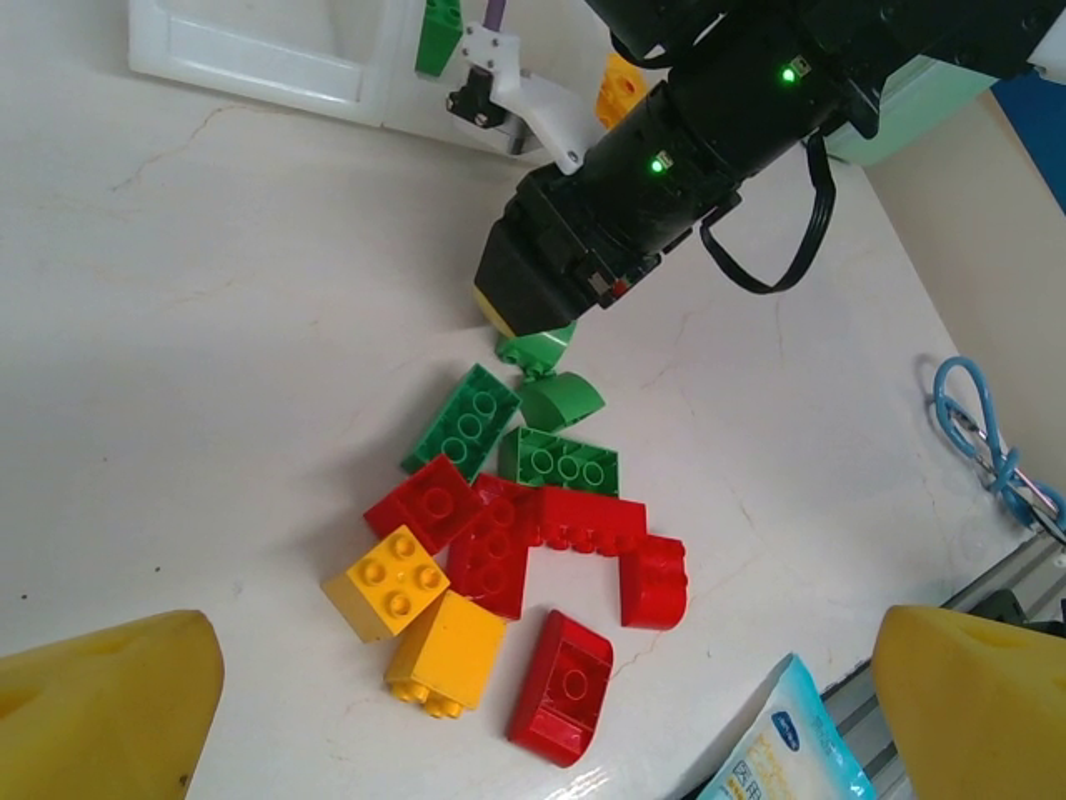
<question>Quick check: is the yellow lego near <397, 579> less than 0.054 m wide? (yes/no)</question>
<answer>yes</answer>
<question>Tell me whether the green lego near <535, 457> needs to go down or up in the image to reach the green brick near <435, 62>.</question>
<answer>up</answer>
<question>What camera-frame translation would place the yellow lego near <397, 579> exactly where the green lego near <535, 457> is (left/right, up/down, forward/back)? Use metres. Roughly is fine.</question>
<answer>0.05 right, 0.04 up, 0.08 forward</answer>
